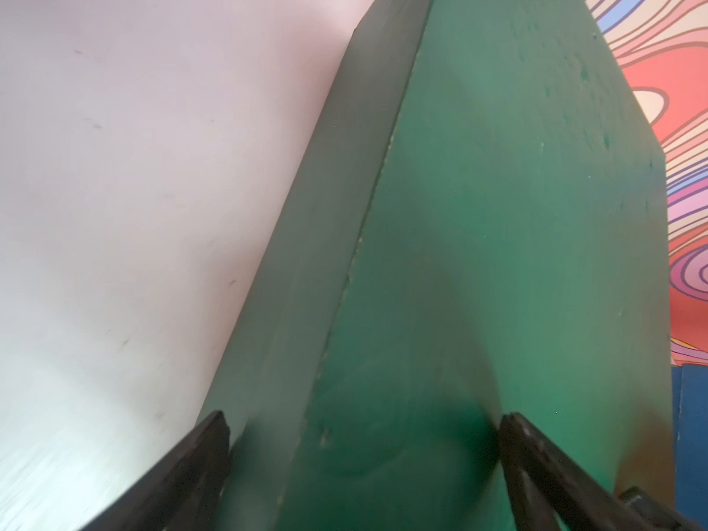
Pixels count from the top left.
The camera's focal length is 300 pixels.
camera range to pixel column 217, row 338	16.5 cm
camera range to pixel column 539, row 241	12.6 cm
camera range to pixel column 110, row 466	13.9 cm
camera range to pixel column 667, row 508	14.2 cm
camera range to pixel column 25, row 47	13.6 cm
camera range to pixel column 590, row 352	14.3 cm
